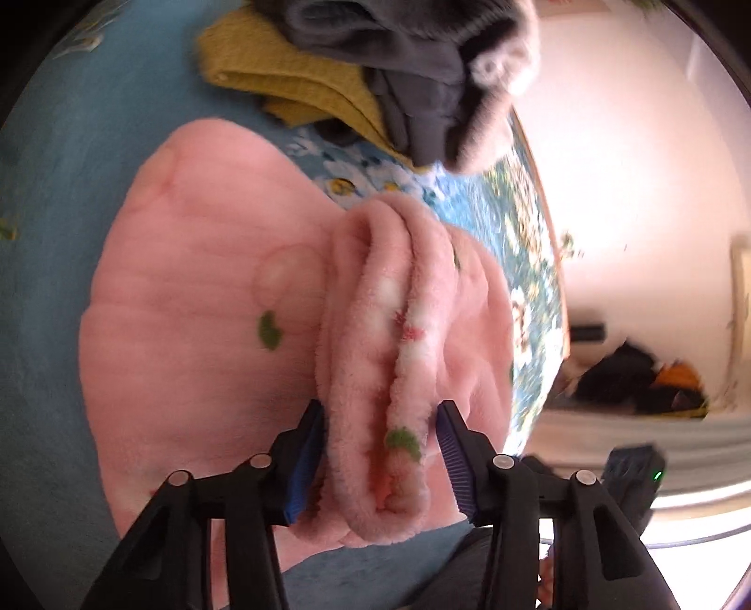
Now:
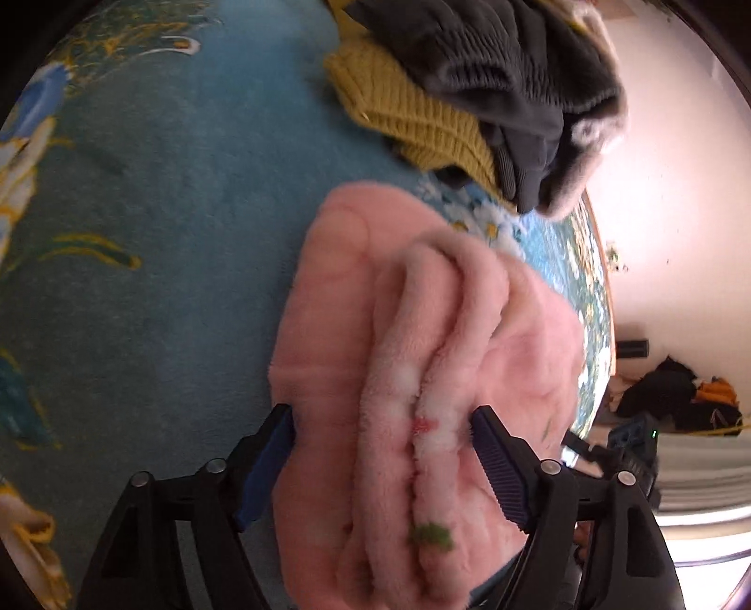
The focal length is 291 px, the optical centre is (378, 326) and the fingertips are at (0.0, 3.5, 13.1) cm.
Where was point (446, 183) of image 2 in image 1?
[331, 141]
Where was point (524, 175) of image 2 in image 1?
[416, 123]
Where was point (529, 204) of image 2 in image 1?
[427, 156]
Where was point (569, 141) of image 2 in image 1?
[471, 83]
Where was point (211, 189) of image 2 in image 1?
[75, 165]
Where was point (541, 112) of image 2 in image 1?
[429, 52]
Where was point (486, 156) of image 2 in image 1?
[369, 106]
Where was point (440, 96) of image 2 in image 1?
[312, 50]
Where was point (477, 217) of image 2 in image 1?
[371, 175]
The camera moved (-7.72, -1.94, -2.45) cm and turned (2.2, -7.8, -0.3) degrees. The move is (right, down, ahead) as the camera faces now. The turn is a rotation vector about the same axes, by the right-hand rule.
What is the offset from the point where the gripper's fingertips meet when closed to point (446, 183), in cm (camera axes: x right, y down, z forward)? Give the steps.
Match in image 1: (331, 141)
Lens distortion: too large to triangulate
Depth ≈ 22.6 cm
Right of the camera ≈ 5.9 cm
Down from the camera ≈ -12.5 cm
From the fingertips = (right, down, depth) - fingertips = (5.9, -12.5, 22.6) - (0.0, 3.5, 13.1) = (5.9, -16.0, 9.5) cm
Between the fingers? no
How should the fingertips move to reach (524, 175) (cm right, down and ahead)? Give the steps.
Match in image 1: (416, 123)
Lens distortion: too large to triangulate
Depth ≈ 20.7 cm
Right of the camera ≈ 12.9 cm
Down from the camera ≈ -13.3 cm
From the fingertips = (right, down, depth) - fingertips = (12.9, -13.3, 20.7) - (0.0, 3.5, 13.1) = (12.9, -16.8, 7.6) cm
Between the fingers? no
